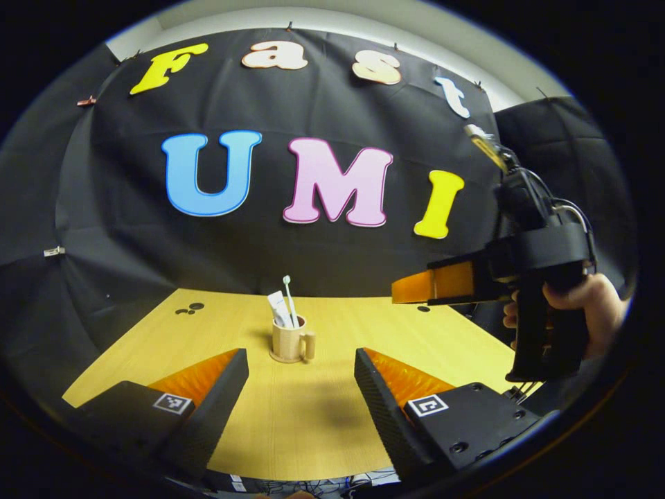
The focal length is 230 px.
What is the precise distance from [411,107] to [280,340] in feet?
3.267

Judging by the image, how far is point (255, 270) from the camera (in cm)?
73.4

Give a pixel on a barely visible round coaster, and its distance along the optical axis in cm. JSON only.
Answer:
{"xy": [280, 359], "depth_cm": 43.3}

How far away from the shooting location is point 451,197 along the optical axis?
0.798m

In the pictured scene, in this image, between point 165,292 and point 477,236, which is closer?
point 165,292

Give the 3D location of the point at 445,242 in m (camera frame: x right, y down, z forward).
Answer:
(0.476, -0.037, 0.845)

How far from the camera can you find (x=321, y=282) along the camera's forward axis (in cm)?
81.6

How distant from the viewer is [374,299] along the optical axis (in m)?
0.835

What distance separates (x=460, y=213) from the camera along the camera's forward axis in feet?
2.701

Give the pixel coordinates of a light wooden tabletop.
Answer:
(249,423)

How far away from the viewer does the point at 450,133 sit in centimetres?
73.3

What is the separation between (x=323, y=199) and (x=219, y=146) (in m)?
0.394

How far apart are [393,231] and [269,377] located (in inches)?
26.08

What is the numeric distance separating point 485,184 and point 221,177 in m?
1.096

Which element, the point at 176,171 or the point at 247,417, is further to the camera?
the point at 176,171

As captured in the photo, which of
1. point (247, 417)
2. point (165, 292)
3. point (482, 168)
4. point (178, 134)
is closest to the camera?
point (247, 417)

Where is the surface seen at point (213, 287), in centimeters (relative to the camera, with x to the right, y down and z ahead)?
(-43.6, 15.8, 72.5)

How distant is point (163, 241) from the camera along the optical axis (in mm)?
598

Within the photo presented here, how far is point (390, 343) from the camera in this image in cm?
52.9
